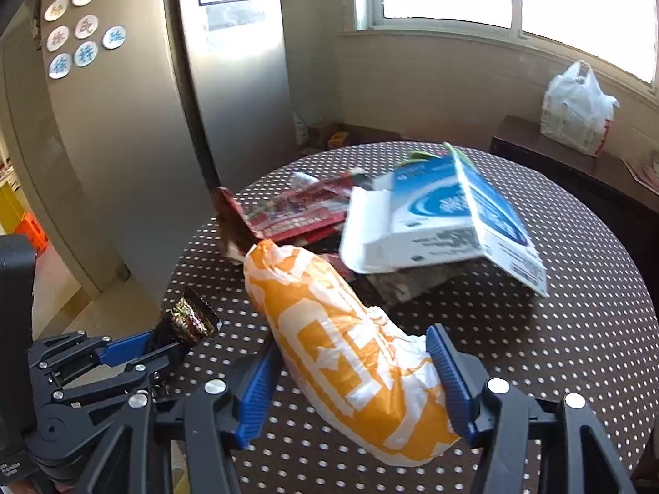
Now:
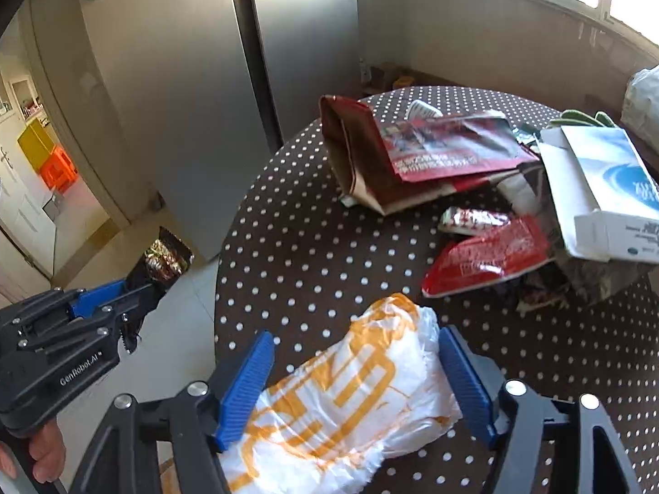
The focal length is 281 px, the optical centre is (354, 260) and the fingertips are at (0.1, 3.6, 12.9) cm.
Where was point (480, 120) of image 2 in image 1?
[341, 180]
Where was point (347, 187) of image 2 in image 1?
[226, 253]
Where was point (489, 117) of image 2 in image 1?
[349, 176]
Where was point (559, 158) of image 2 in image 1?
[370, 201]
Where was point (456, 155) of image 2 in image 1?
[312, 215]
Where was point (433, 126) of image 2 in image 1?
[298, 195]
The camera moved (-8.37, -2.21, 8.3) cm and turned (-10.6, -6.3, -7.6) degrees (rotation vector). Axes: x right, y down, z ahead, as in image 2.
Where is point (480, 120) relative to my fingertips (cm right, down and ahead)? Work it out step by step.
Same point in image 1: (341, 180)
Lens distortion: too large to triangulate
Depth by eye: about 22.1 cm
Right of the camera: about 11.9 cm
Down from the camera: about -13.2 cm
Offset = (right, down, depth) - fingertips = (11.9, -13.2, 22.1) - (0.1, 3.6, 12.9) = (11.8, -16.8, 9.2) cm
Between the fingers? no
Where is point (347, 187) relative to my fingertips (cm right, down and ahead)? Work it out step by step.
Same point in image 1: (226, 253)
Lens distortion: too large to triangulate
Depth by eye: about 18.1 cm
Right of the camera = (x - centre x) * depth / focal length = (347 - 354) * 18.1 / 281 = -0.5 cm
Down from the camera = (y - centre y) * depth / focal length = (187 - 260) * 18.1 / 281 = -4.7 cm
Offset = (right, down, depth) - fingertips = (-0.5, -4.7, 18.1) - (0.1, 3.6, 12.9) = (-0.6, -8.3, 5.2) cm
Between the fingers? no
